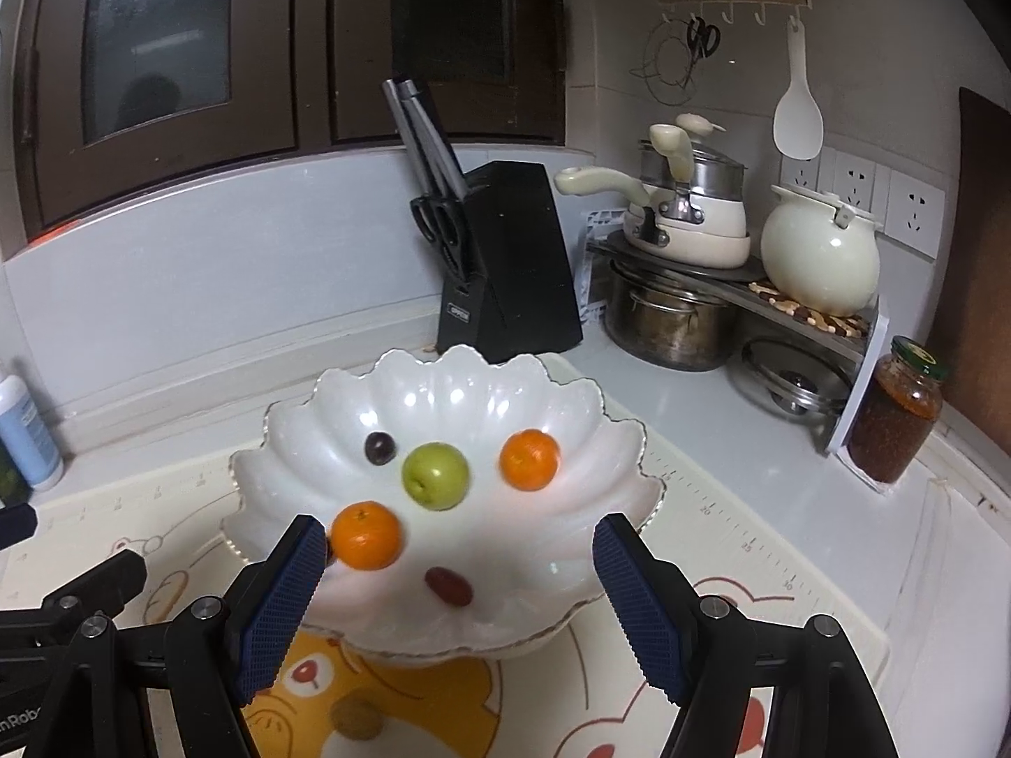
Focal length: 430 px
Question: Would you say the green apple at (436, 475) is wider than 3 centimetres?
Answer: yes

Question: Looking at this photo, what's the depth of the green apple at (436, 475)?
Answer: 289 millimetres

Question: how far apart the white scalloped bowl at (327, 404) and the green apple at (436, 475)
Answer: 126 millimetres

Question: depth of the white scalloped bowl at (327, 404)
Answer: 355 millimetres

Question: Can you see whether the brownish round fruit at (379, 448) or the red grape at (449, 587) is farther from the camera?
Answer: the brownish round fruit

